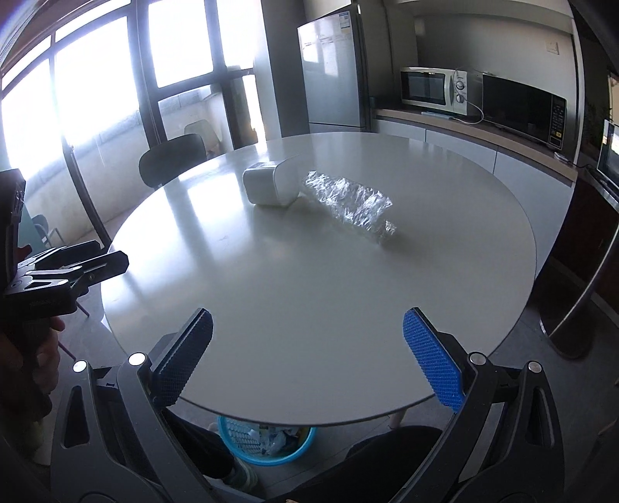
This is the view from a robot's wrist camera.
How far are the blue trash basket located at <265, 441> and the white box located at <271, 186> from each other? A rough figure will do.
=> ~663 millimetres
depth from camera for the black chair located at <172, 159>
A rough figure will do.
=> I'd say 1284 millimetres.
nearer the camera? the round white table located at <310, 290> or the surface at <420, 377>
=> Pretty sure it's the surface at <420, 377>.
